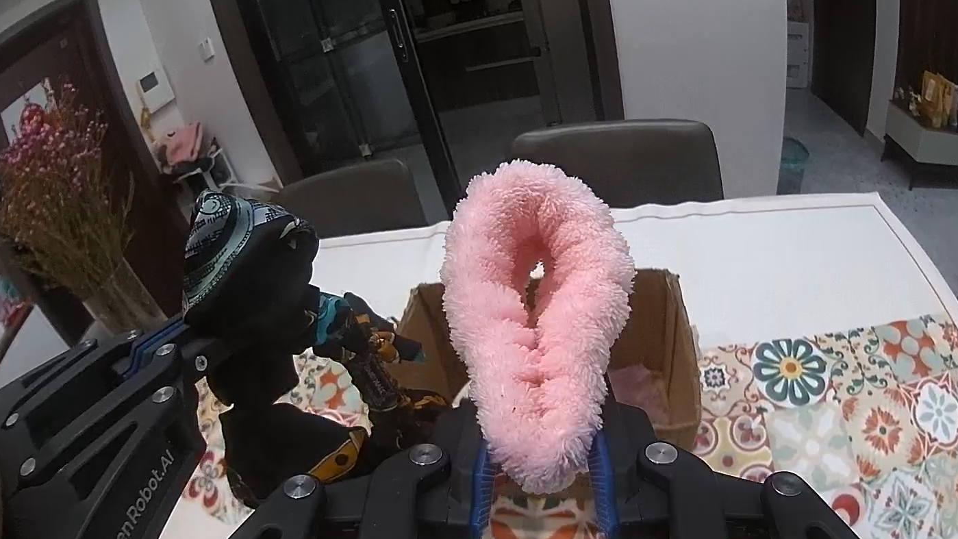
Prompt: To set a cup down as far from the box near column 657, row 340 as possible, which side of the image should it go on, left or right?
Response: Left.

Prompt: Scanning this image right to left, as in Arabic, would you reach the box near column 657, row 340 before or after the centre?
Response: Before.

